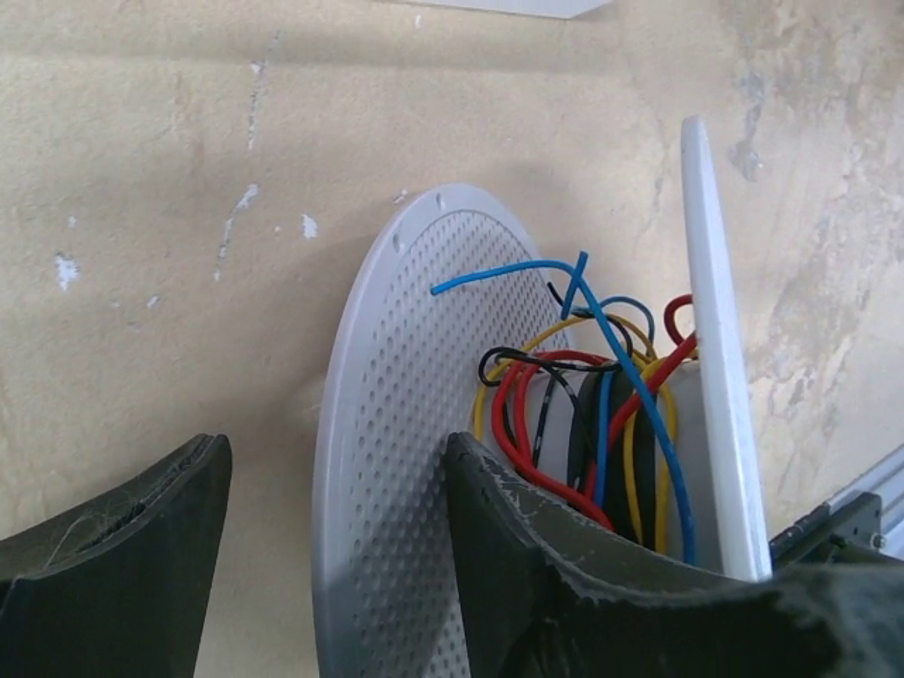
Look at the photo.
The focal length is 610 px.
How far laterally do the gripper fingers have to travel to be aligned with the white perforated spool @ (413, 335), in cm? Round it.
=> Roughly 2 cm to the right for the white perforated spool @ (413, 335).
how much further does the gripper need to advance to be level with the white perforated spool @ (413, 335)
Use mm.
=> Looks like 25 mm.
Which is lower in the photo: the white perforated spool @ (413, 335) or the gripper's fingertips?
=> The gripper's fingertips are lower in the photo.
